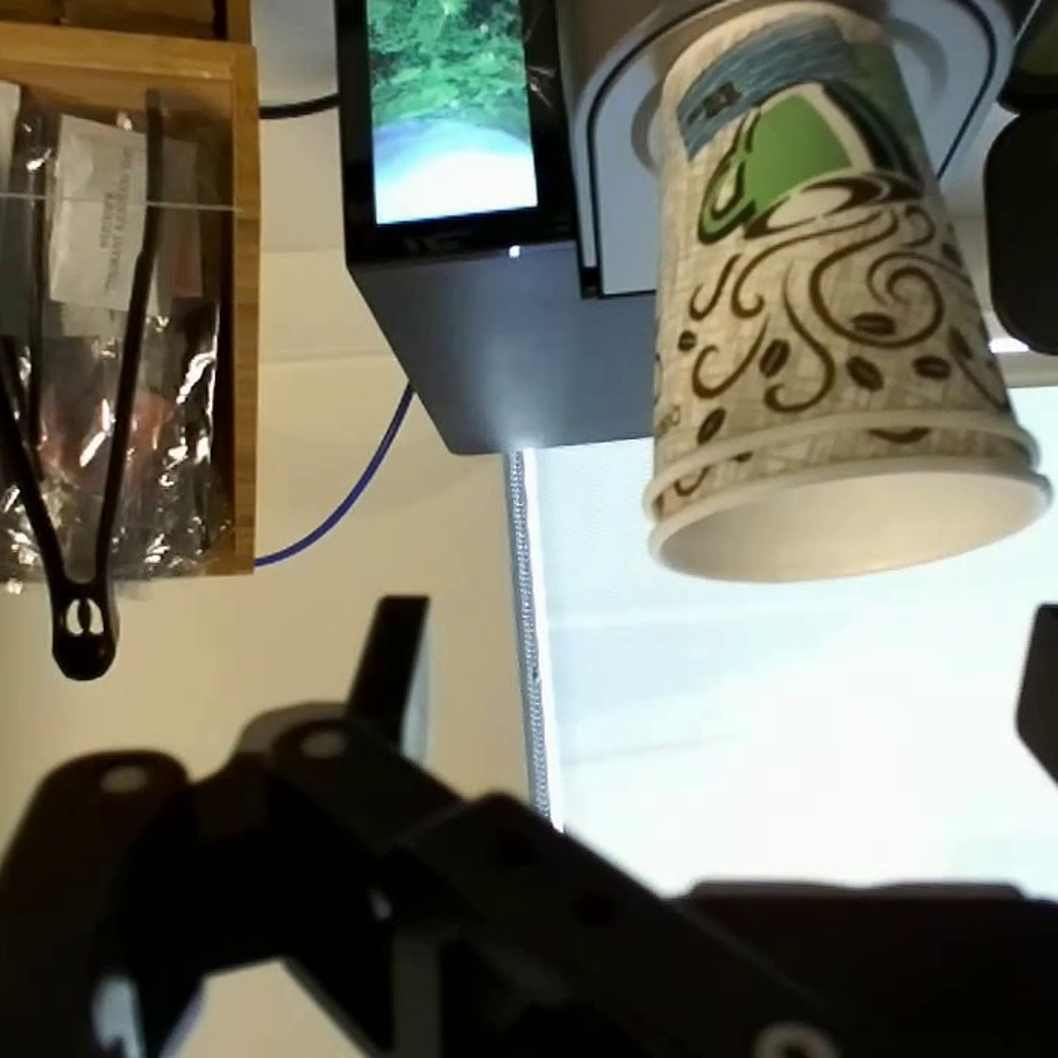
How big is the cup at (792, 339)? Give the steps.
Actual span: about 14.0 cm
Edge pixels: (698, 41), (866, 570)
Span in the image = sqrt((866 - 698)^2 + (570 - 41)^2) = 555 px
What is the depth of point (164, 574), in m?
0.460
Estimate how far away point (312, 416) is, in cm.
102.6
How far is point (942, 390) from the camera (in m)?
0.222
